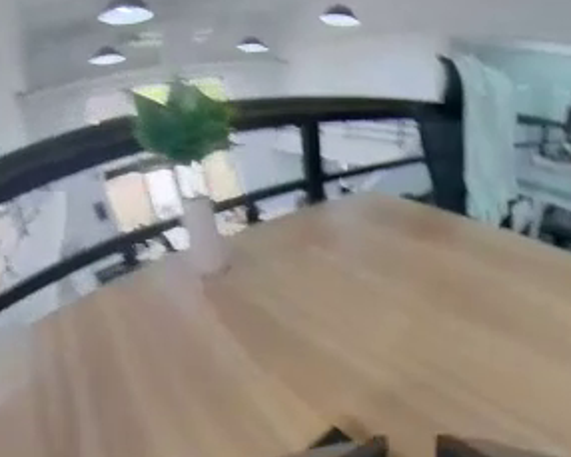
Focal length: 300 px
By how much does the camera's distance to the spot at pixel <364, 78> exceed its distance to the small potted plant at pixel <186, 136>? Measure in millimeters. 4639 millimeters
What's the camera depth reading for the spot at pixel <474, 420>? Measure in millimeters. 194 millimeters
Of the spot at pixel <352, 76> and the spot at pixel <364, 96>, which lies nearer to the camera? the spot at pixel <364, 96>
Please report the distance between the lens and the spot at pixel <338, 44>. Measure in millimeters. 5157 millimeters
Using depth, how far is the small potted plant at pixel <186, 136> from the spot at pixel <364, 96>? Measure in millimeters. 701 millimeters
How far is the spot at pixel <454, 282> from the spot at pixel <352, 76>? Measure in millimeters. 5585 millimeters
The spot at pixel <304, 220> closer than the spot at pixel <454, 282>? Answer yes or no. no
